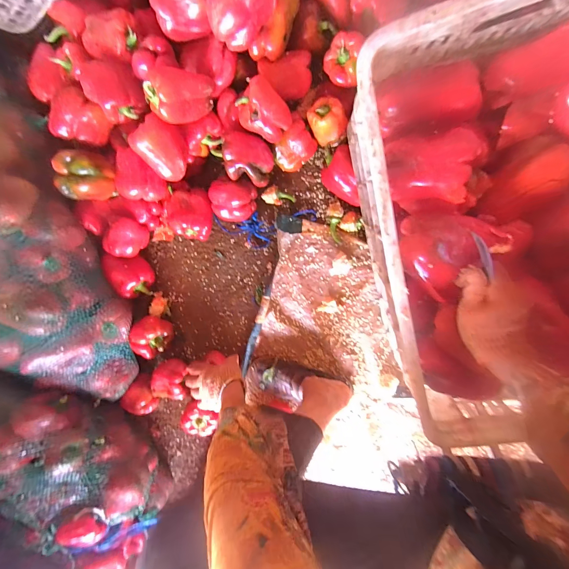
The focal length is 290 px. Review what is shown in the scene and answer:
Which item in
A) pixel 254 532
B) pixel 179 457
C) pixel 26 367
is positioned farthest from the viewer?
pixel 179 457

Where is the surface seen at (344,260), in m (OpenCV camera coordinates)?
(0.129, -0.051, 0.635)

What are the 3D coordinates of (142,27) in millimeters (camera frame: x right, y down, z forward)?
(-272, -493, 565)

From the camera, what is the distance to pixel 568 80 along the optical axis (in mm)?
349

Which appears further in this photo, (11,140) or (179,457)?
(179,457)

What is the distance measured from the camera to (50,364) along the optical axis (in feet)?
1.89

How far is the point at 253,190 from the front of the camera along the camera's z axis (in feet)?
2.11

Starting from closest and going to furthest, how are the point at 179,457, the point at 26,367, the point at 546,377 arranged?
1. the point at 546,377
2. the point at 26,367
3. the point at 179,457

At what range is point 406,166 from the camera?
1.157 ft

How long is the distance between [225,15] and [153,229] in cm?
43.4

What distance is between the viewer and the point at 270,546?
248 millimetres

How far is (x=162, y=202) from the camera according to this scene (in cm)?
68.1

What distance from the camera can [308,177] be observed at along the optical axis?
0.67 m

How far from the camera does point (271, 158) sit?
0.60 m

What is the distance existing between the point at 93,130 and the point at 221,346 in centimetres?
53.2

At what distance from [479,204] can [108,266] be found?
0.72 m

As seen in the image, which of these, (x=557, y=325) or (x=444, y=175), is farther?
(x=557, y=325)

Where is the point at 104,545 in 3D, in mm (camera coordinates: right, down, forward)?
(-369, 534, 603)

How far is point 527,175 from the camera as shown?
0.38 metres

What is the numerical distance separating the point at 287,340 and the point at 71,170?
0.57 metres

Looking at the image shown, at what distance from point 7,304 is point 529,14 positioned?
0.88m

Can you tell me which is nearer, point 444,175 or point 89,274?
point 444,175

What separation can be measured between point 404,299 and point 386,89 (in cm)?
27.5
